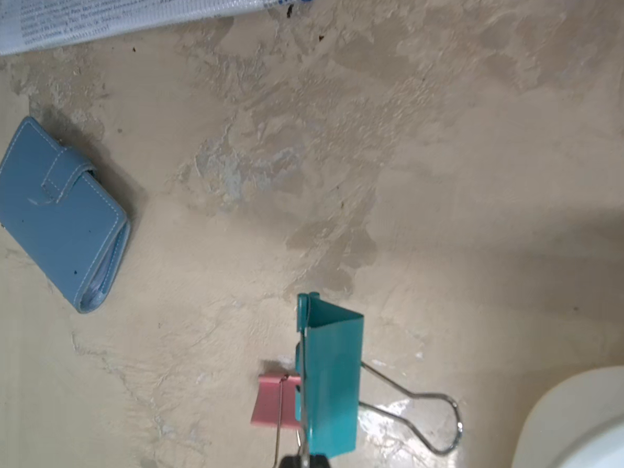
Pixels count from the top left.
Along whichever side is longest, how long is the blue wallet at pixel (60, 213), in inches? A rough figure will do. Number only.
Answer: 4
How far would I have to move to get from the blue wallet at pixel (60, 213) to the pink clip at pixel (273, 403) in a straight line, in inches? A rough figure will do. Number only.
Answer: 6
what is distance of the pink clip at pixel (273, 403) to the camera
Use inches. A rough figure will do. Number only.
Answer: 7
